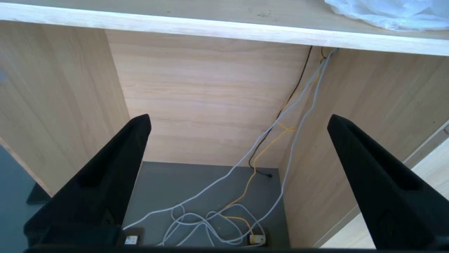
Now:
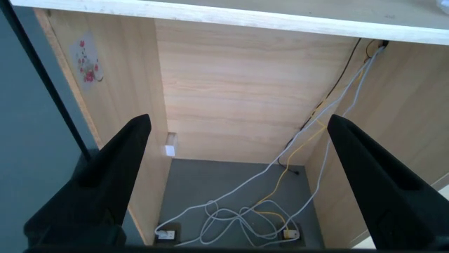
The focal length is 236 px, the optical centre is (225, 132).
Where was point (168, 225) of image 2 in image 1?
[130, 230]
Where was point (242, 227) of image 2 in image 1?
[207, 232]
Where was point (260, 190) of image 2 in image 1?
[230, 193]
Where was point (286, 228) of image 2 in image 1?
[251, 232]
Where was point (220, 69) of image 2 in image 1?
[177, 70]
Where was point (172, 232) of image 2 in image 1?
[135, 237]
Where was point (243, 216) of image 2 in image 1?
[208, 220]
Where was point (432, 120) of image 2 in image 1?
[374, 123]
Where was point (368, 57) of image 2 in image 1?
[324, 57]
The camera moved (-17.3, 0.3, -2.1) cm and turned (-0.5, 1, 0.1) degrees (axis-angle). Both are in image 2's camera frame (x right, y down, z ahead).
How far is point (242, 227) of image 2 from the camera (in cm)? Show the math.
In image 1: (207, 232)
Lens distortion: small
With the camera's turn undone = (207, 232) rotated by (0.5, -1, -0.1) degrees = (203, 230)
Disparity in x = 203 - 242 = -39 px
Pixels from centre = 203 - 225 = -22 px
Depth = (focal length * move right - pixels from centre * move ahead) / disparity = (236 * (-17.3) - (-22) * (-2.1)) / (-39) = (-4082.8 - 46.2) / (-39) = -4129 / (-39) = 105.9 cm
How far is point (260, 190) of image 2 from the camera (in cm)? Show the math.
In image 1: (230, 193)
Lens distortion: small
With the camera's turn undone = (230, 193) rotated by (0.5, -1, -0.1) degrees = (226, 191)
Disparity in x = 226 - 260 = -34 px
Pixels from centre = 226 - 225 = 1 px
Depth = (focal length * move right - pixels from centre * move ahead) / disparity = (236 * (-17.3) - 1 * (-2.1)) / (-34) = (-4082.8 - (-2.1)) / (-34) = -4080.7 / (-34) = 120.0 cm
